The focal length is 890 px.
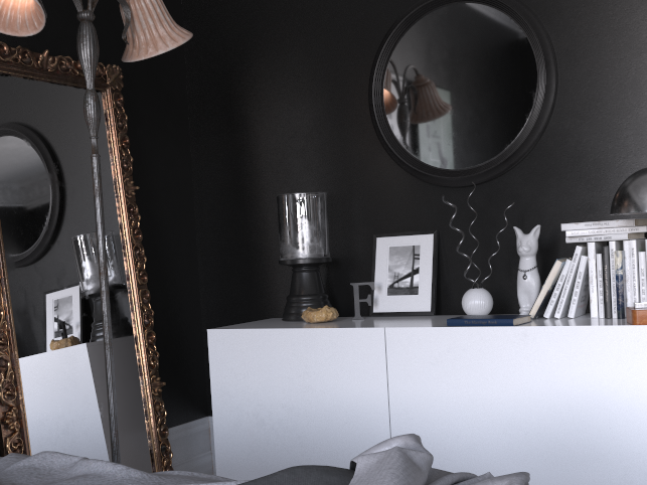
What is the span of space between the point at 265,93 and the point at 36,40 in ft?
3.95

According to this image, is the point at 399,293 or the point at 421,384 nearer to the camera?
the point at 421,384

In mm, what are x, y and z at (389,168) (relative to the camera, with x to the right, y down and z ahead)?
(326, -362, 4407)

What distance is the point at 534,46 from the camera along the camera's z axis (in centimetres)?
400

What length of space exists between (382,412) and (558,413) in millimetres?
744

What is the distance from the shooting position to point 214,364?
163 inches

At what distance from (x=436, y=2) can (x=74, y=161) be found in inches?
72.1

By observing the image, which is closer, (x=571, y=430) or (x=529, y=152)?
(x=571, y=430)

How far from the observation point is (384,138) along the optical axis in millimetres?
4352

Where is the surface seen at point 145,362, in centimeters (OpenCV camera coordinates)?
(-87, 59, 432)

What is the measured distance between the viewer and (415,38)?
4.30 meters

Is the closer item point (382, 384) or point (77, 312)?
point (382, 384)

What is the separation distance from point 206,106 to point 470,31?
1552 mm

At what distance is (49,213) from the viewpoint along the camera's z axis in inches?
156

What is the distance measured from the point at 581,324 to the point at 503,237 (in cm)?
84

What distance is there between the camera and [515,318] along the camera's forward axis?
3.46 metres

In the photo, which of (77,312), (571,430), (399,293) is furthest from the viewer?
(399,293)

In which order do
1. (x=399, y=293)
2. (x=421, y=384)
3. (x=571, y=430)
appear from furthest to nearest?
(x=399, y=293), (x=421, y=384), (x=571, y=430)

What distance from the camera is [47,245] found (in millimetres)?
3922

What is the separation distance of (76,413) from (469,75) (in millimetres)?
2345

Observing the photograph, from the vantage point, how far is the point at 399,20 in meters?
4.31

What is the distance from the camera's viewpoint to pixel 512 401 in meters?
3.44

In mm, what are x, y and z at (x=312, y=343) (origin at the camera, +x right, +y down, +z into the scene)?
(-48, 443, 3885)
